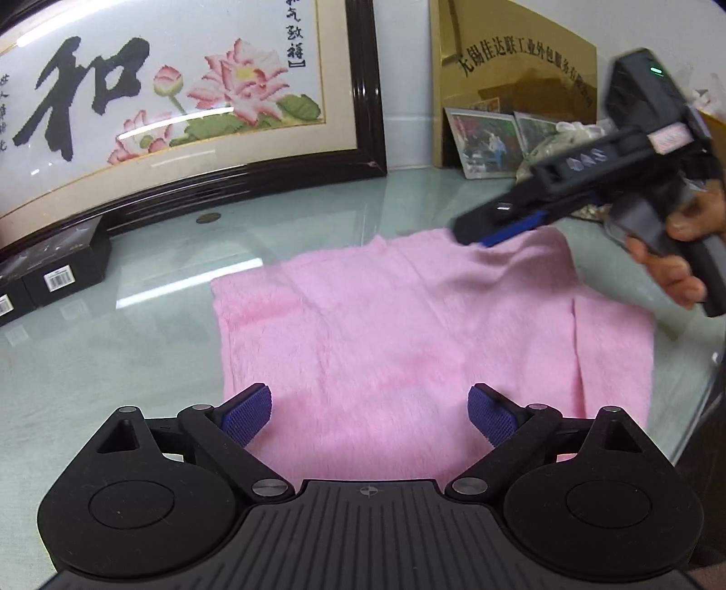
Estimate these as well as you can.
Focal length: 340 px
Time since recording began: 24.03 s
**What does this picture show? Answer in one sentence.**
A pink towel lies on a glassy tabletop between a gripper at the bottom edge and another hand-held gripper on the right, with framed flower and calligraphy art, dark boxes and small photos behind it.

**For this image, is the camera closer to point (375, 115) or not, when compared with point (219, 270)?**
no

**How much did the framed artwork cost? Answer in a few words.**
Can't tell from the photo.

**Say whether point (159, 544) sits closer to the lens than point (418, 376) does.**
yes

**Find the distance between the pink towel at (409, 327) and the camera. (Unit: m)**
Maybe 0.224m.

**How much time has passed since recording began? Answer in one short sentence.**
24.03 s have passed since recording began.

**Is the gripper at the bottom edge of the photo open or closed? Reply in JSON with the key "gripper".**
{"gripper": "open"}

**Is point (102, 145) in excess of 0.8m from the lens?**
no

